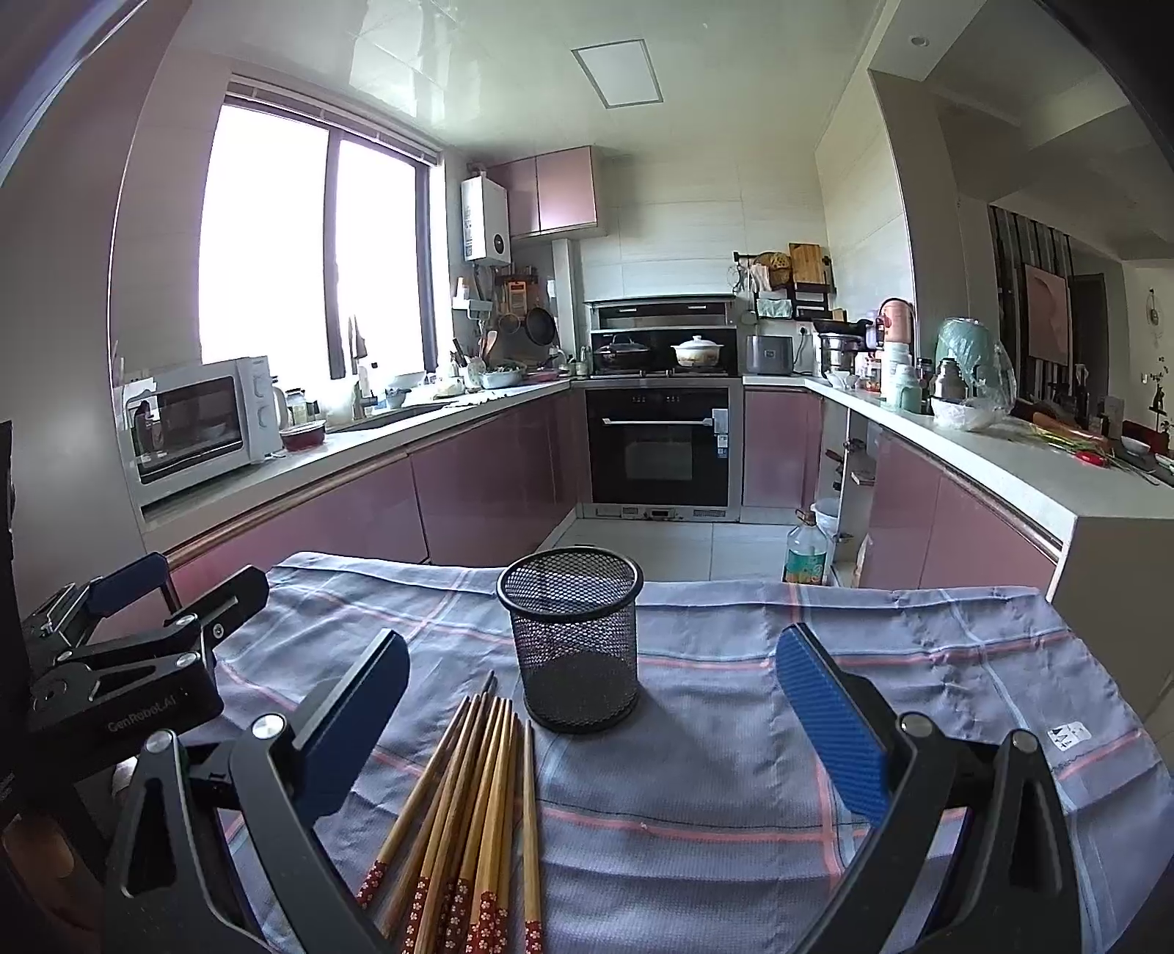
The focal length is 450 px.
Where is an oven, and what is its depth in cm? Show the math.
Location: (661, 448)
Opposite edges: (589, 449), (740, 449)
Span in pixels = 740 - 589 = 151 px
True span ≈ 81.9 cm
Distance from the camera = focal length * true span / span in pixels = 450 * 81.9 / 151 = 244.1 cm
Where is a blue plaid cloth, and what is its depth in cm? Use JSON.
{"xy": [734, 734], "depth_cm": 25.4}
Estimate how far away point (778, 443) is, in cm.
217.2
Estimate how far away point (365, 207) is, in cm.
159.0
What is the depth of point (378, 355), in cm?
190.7
